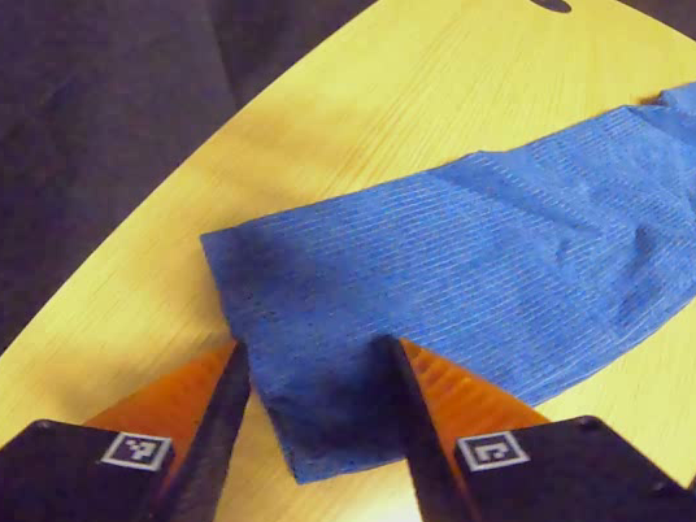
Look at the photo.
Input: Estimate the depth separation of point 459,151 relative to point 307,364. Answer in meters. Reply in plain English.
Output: Just about 0.061 meters.
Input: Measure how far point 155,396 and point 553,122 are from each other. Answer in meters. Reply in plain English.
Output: About 0.260 meters.
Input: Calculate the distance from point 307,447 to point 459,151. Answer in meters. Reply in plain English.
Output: Approximately 0.179 meters.
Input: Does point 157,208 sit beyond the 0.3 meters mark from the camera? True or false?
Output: false
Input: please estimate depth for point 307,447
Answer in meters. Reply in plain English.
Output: About 0.138 meters from the camera.
